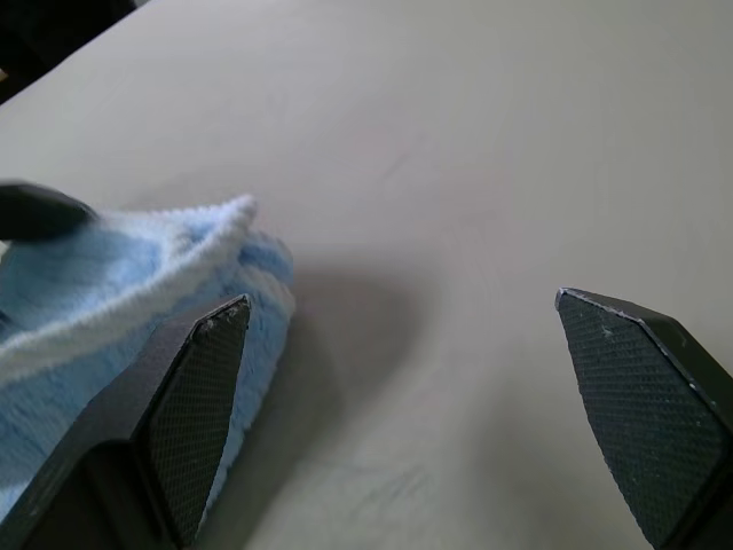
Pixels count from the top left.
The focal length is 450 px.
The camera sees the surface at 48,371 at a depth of 11.5 centimetres.
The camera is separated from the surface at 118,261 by 17.1 centimetres.
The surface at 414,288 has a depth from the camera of 16.6 centimetres.
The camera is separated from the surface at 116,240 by 17.6 centimetres.
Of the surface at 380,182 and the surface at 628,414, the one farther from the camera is the surface at 380,182.
